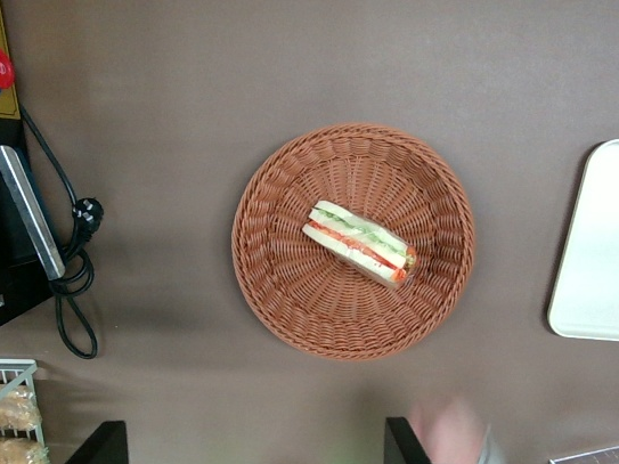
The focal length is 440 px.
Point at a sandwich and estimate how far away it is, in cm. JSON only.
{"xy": [360, 239], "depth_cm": 49.3}
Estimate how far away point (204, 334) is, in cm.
63.2
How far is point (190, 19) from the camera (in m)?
0.52
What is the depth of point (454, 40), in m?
0.52
